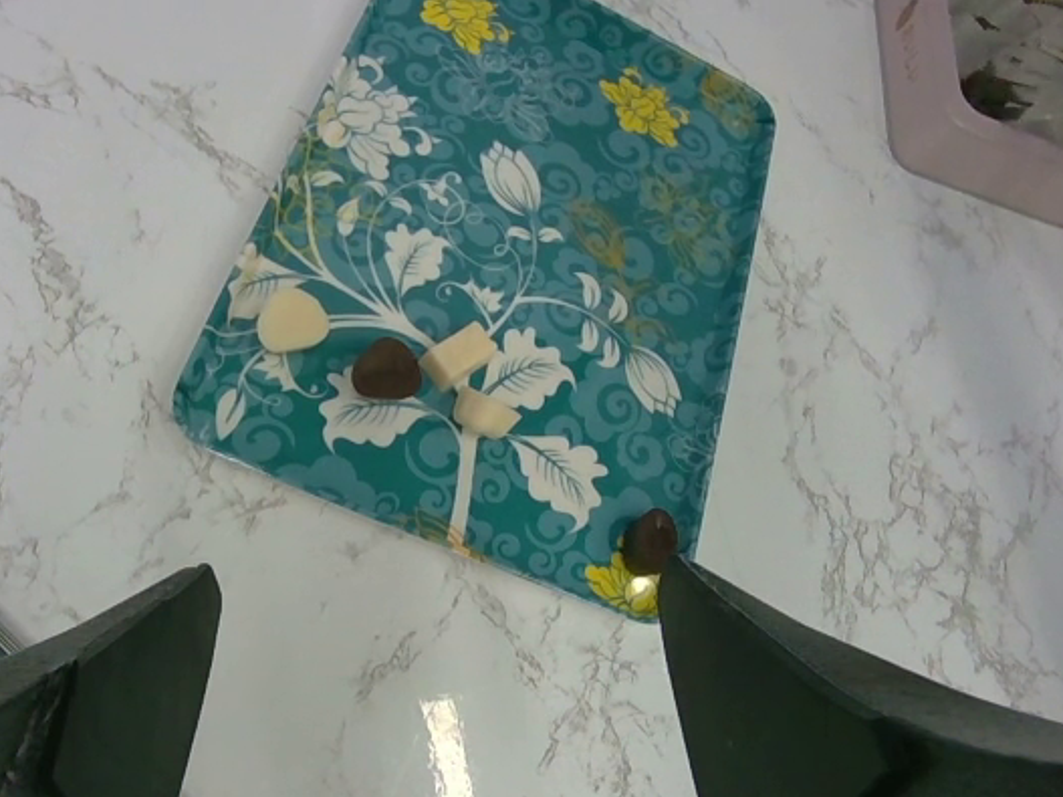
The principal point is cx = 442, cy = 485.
**how far is the dark heart from the camera along each axis (x right, y down, z forward)? give three numbers in cm.**
(-2.7, -5.5, 37.1)

